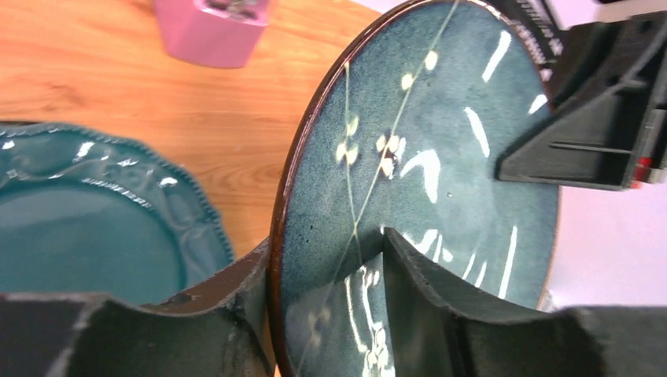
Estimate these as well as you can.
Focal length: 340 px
<question>the camera and the spot at pixel x=494, y=143 less than 8cm apart? True or false?</question>
<answer>False.</answer>
<question>Could you estimate how far the spot at pixel x=558, y=258 is from the camera?</question>
<answer>83.6cm.</answer>
<question>is the spot at pixel x=417, y=129 further away than 10cm from cam
True or false?</question>
<answer>True.</answer>
